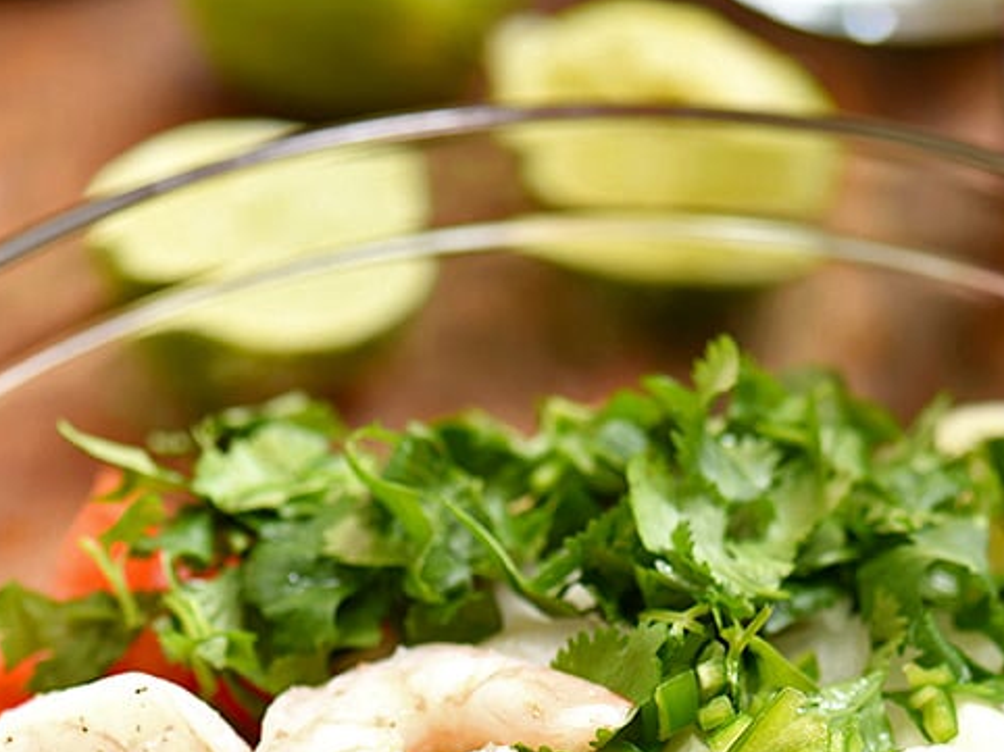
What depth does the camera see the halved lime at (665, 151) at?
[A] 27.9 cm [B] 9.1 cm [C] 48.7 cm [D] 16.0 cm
[C]
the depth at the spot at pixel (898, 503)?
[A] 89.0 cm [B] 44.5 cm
[B]
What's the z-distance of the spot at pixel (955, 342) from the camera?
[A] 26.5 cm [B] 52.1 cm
[B]
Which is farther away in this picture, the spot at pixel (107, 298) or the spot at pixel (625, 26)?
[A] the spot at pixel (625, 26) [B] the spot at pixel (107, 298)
[A]
